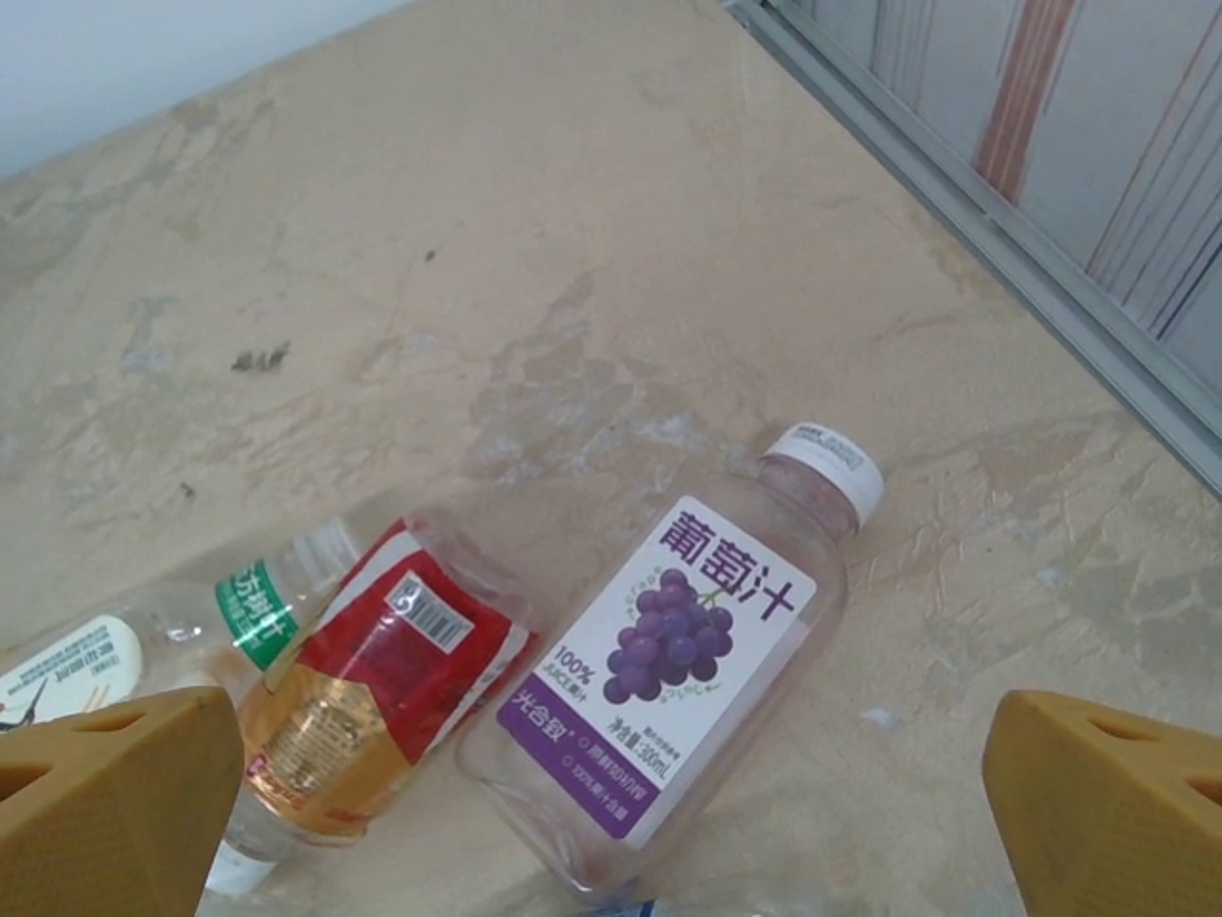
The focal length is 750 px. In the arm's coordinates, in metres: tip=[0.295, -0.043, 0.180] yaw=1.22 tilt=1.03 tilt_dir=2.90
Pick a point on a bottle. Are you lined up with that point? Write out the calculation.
Bottle: at (600, 753)
Where the gripper would land if lowered vertically: (714, 840)
Error right in the picture: about -0.027 m
Error up in the picture: about 0.020 m
Picture right, in the arm's axes = (cos(yaw), sin(yaw)) = (cos(1.22), sin(1.22)) = (0.344, 0.939)
Picture up, in the arm's axes = (-sin(yaw), cos(yaw)) = (-0.939, 0.344)
Move = error right * picture right + error up * picture up = -0.027 * (0.344, 0.939) + 0.020 * (-0.939, 0.344) = (-0.028, -0.018) m
Target = tip + move = (0.295, -0.043) + (-0.028, -0.018) = (0.267, -0.061) m
Distance to move = sqrt((-0.028)^2 + (-0.018)^2) = 0.033 m
Lined up (within 0.02 m)? 0.033 >= 0.02, so no
